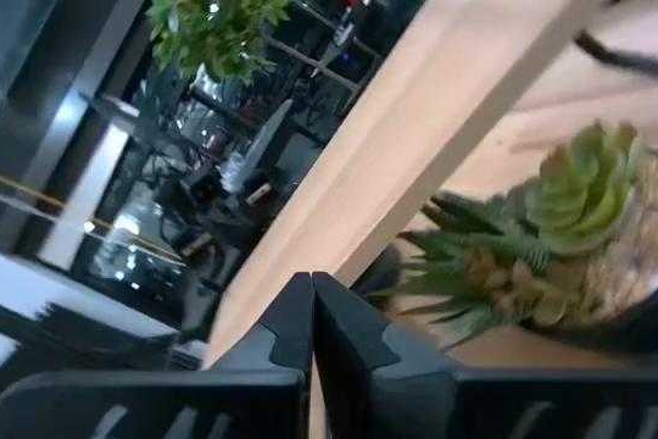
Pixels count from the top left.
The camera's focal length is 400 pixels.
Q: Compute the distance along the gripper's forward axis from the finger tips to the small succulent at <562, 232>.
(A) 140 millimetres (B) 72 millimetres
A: (B)
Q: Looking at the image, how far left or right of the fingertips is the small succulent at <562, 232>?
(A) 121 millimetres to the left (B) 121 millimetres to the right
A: (B)
